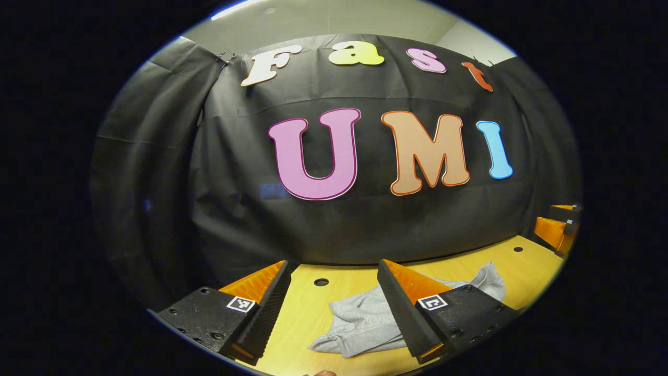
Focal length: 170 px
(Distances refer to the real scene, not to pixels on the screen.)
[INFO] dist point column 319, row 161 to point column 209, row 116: 59.3 cm.
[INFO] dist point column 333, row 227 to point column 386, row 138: 36.5 cm.
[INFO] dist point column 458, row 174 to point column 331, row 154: 44.7 cm.
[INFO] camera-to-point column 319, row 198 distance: 52.4 cm.
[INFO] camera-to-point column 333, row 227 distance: 52.6 cm.
